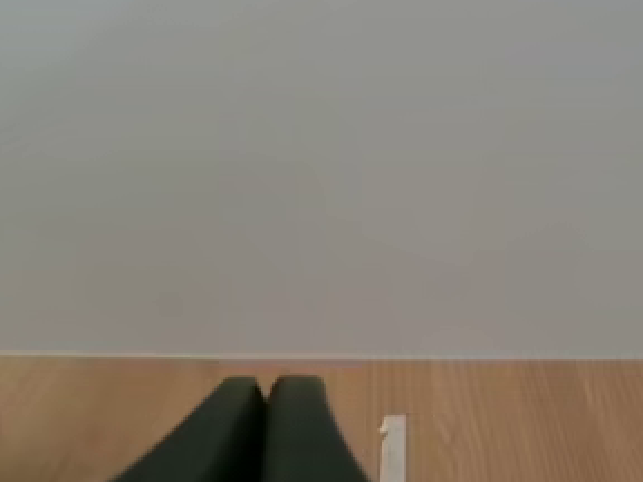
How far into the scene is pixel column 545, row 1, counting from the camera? It's 16.8 inches away.
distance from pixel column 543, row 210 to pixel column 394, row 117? ~3.8 inches
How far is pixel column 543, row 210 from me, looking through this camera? 18.6 inches.
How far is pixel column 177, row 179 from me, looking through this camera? It's about 19.1 inches away.
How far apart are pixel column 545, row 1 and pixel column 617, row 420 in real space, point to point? approx 8.6 inches
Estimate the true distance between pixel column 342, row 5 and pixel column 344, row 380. I get 8.2 inches.
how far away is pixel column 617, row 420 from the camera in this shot Approximately 17.6 inches.
